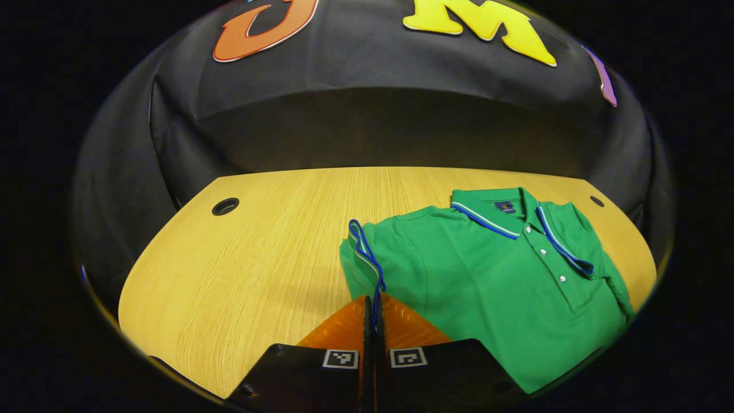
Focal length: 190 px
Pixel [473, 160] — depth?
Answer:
~287 mm.
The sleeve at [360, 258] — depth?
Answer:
~157 mm.
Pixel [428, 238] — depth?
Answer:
~173 mm.
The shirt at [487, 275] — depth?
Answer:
~130 mm.
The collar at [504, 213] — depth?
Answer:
~183 mm.
